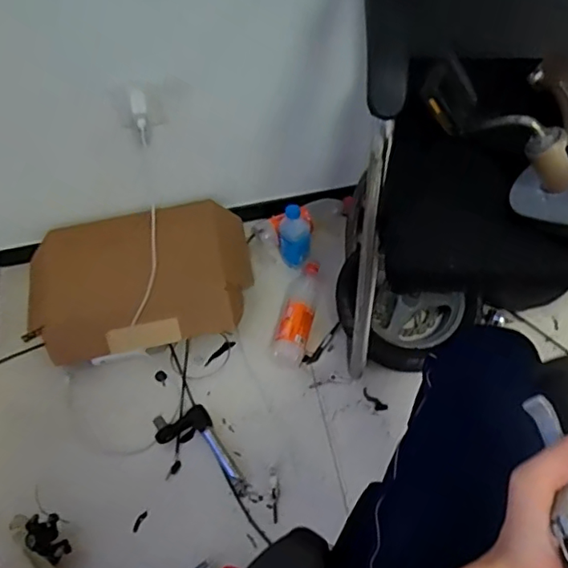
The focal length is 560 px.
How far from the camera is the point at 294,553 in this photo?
34.3 centimetres

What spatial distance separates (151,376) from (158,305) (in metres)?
0.14

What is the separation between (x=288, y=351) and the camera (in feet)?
3.62

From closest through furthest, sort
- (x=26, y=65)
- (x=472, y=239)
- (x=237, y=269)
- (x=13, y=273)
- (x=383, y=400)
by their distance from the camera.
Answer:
1. (x=472, y=239)
2. (x=26, y=65)
3. (x=383, y=400)
4. (x=237, y=269)
5. (x=13, y=273)

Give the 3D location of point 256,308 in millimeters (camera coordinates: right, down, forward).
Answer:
(-58, 56, 1207)

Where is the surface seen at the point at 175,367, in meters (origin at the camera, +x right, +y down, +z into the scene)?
(-0.216, 0.171, 1.124)

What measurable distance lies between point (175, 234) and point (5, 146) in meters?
0.33

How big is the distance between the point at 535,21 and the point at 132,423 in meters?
1.02

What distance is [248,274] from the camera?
1214mm

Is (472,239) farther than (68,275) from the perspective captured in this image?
No

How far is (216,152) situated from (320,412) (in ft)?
1.98

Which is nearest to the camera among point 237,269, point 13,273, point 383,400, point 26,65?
point 26,65

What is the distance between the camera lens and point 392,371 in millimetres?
1085

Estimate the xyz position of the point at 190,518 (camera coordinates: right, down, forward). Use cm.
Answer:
(-16.2, 41.0, 95.2)

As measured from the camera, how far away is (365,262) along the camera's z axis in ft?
2.62

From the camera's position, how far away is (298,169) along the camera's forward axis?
1.30 m

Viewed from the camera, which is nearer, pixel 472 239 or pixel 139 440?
pixel 472 239

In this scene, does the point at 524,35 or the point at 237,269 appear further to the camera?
the point at 237,269

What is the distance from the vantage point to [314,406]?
1.06 metres

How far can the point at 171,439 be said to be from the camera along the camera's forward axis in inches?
40.65

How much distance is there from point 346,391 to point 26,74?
770 mm

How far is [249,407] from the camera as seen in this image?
3.519 feet

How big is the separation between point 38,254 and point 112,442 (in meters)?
0.45
